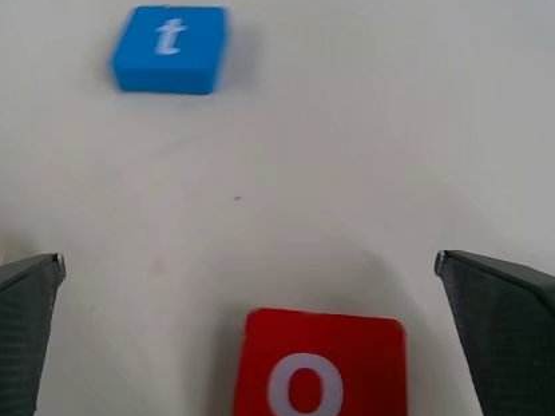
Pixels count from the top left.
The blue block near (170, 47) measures 0.033 metres across.
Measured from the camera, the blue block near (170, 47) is 0.162 metres away.
